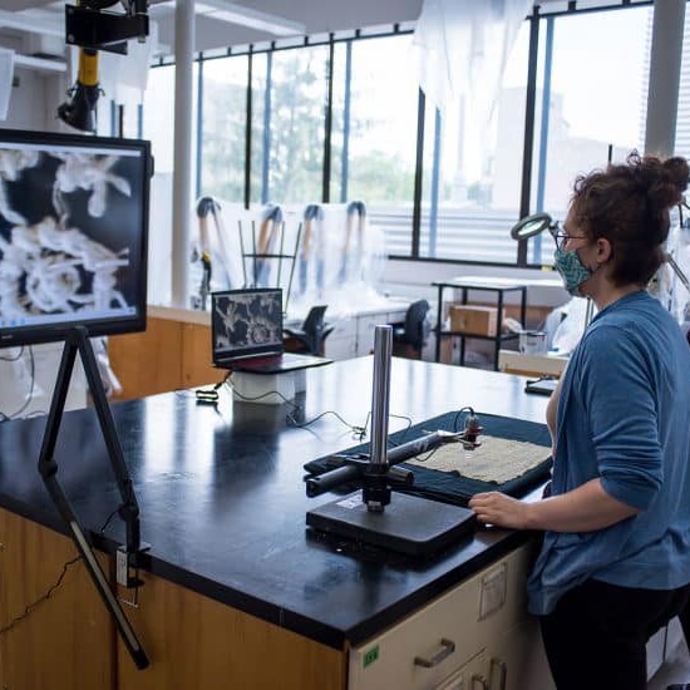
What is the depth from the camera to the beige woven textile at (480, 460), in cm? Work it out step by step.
Edge pixels: (406, 462), (551, 454)
Actual size across the line of sight ≈ 29.3 cm
Size in the image = √((551 - 406)² + (462 - 454)²) = 145 px
Focal length ≈ 850 px
Depth = focal length × actual size / size in the image = 850 × 29.3 / 145 = 171.8 cm
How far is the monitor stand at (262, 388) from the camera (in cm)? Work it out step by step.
Edge pixels: (230, 388), (296, 388)
Actual size across the line of sight ≈ 17.4 cm
Size in the image = 296 - 230 = 66 px
Depth = focal length × actual size / size in the image = 850 × 17.4 / 66 = 224.1 cm
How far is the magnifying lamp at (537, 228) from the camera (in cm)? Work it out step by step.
Edge pixels: (509, 230), (559, 222)
Actual size across the line of sight ≈ 13.4 cm
Size in the image = √((559 - 509)² + (230 - 222)²) = 51 px
Depth = focal length × actual size / size in the image = 850 × 13.4 / 51 = 223.3 cm
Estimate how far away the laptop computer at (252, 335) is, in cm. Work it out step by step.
Edge pixels: (247, 288), (247, 371)
Actual size across the line of sight ≈ 22.1 cm
Size in the image = 371 - 288 = 83 px
Depth = focal length × actual size / size in the image = 850 × 22.1 / 83 = 226.3 cm
